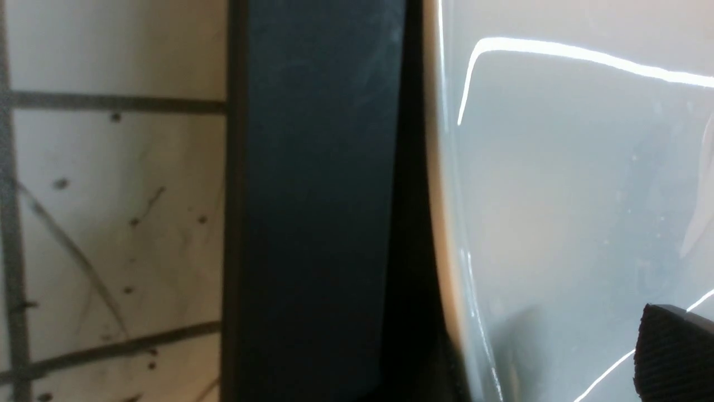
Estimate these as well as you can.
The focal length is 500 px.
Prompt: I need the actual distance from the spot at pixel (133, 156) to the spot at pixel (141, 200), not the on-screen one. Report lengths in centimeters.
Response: 0.7 cm

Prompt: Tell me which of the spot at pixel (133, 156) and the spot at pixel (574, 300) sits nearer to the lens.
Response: the spot at pixel (133, 156)

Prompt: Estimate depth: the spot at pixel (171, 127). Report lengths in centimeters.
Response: 7.9 cm

